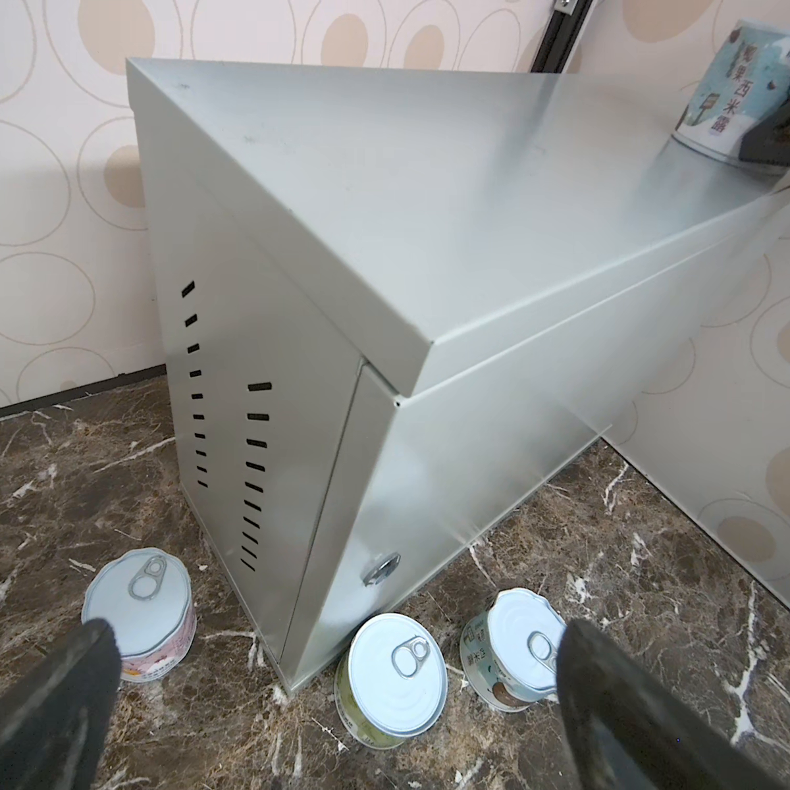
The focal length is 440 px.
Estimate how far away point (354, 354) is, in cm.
13.4
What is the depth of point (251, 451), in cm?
24.5
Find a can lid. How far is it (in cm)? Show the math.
Position in the image: (395, 665)
Opposite edges: (350, 682), (445, 667)
Size in pixels = sqrt((445 - 350)^2 + (682 - 667)^2) = 96 px
True size ≈ 7.3 cm
Depth = focal length * true size / size in pixels = 440 * 7.3 / 96 = 33.5 cm
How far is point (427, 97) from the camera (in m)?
0.258
